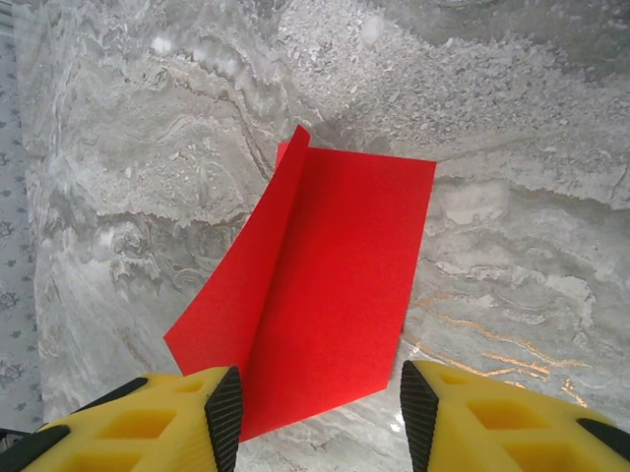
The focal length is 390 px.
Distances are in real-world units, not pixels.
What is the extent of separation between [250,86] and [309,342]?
0.153 meters

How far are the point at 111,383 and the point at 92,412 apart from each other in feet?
1.268

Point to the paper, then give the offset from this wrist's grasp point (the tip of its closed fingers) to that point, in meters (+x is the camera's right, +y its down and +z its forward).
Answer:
(335, 285), offset (0.008, -0.011, 0.094)

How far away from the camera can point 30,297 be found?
2.042 ft

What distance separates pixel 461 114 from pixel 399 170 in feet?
0.109

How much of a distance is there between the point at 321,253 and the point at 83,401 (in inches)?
16.88

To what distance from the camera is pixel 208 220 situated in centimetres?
26.5

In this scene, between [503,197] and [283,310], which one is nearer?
[503,197]

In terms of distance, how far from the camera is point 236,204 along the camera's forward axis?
0.800 ft

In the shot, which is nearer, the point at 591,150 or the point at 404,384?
the point at 404,384

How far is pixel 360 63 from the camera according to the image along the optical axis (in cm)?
17.9

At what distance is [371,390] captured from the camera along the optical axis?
0.181 meters

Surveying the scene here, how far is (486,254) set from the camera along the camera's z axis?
0.146m

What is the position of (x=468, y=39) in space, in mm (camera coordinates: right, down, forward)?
(58, -76, 146)

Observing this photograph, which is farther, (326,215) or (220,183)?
(220,183)

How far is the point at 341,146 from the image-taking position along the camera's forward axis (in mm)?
188

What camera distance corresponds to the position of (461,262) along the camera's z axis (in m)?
0.152

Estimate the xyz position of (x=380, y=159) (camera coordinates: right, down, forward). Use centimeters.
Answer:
(2.9, -3.4, 17.3)
